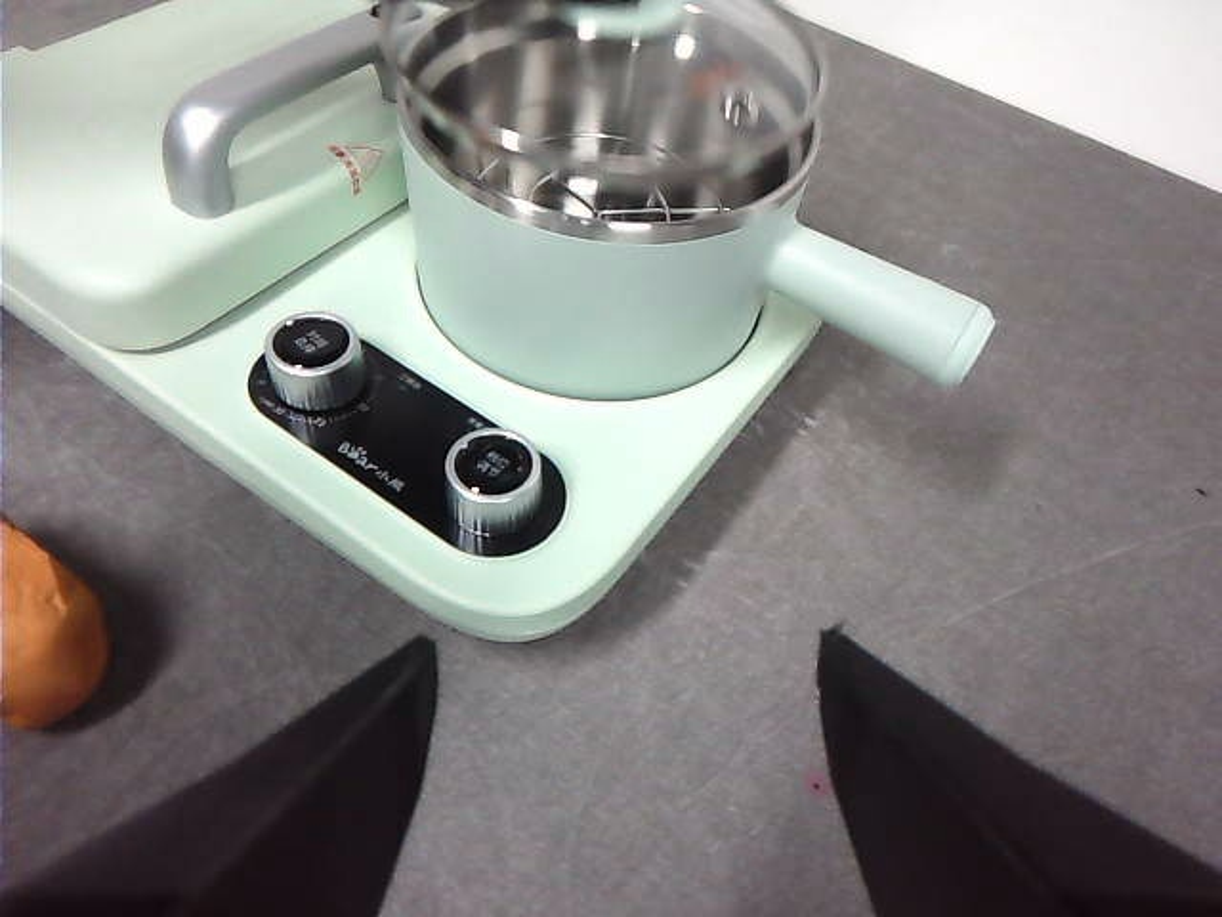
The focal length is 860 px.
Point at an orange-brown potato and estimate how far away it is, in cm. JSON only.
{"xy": [58, 648], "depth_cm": 27.8}
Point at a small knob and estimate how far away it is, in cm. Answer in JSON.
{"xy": [316, 358], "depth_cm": 31.1}
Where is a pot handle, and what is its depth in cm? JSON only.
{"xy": [923, 323], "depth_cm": 30.0}
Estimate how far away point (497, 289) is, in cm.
30.9
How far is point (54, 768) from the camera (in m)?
0.29
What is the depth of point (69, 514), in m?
0.35
